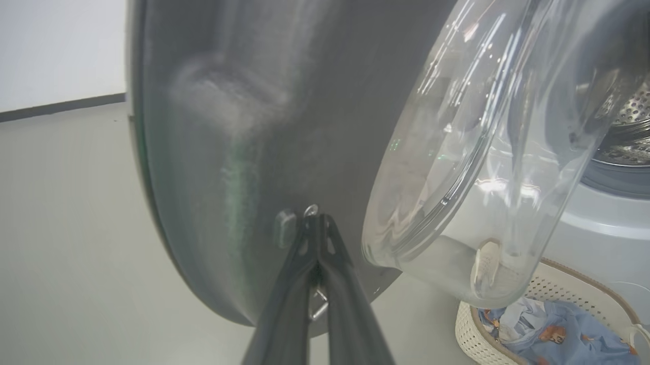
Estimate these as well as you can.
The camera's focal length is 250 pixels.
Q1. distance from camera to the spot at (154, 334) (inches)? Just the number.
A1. 19.8

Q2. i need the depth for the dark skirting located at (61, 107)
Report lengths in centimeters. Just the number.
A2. 105.8

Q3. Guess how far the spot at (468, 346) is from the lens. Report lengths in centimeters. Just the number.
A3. 47.7

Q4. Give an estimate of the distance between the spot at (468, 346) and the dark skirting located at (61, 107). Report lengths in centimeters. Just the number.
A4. 172.1

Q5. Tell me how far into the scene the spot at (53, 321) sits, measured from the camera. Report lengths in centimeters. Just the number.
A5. 49.7

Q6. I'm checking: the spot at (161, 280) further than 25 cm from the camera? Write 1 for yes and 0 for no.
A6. 1

